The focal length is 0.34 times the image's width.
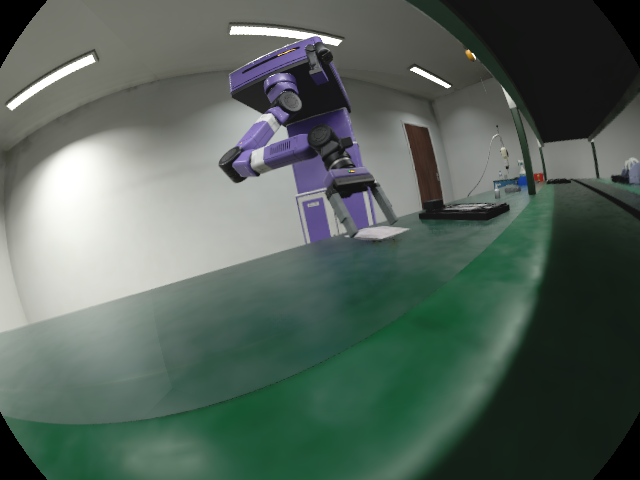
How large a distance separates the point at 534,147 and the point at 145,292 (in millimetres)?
4646

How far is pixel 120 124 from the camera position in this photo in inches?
53.52

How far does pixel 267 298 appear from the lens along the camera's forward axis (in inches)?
9.77

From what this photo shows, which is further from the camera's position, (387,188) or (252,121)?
(387,188)

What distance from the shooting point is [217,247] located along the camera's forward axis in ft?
6.496

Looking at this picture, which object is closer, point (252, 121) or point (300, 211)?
point (300, 211)

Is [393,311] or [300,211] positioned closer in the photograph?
[393,311]

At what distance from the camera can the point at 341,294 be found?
0.220 metres

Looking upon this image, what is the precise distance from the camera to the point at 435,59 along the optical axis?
206.1cm

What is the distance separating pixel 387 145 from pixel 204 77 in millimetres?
2652

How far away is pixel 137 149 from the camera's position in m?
1.507

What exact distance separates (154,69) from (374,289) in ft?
8.996

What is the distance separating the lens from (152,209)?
164.9 centimetres

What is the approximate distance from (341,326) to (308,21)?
8.127 feet

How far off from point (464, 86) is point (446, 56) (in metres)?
1.342

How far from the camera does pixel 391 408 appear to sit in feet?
0.246

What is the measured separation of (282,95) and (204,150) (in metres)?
1.500

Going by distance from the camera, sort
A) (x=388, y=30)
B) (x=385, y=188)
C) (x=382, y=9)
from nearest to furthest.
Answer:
(x=382, y=9) → (x=388, y=30) → (x=385, y=188)

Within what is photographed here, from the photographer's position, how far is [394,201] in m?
3.057

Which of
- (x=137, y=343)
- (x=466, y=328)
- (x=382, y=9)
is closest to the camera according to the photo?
(x=466, y=328)

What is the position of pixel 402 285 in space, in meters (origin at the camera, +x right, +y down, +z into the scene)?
(0.082, 0.045, 0.203)

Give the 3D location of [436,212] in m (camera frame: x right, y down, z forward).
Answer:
(0.324, -0.077, 0.548)

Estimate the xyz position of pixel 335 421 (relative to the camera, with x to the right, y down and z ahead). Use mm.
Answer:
(7, 82, 75)
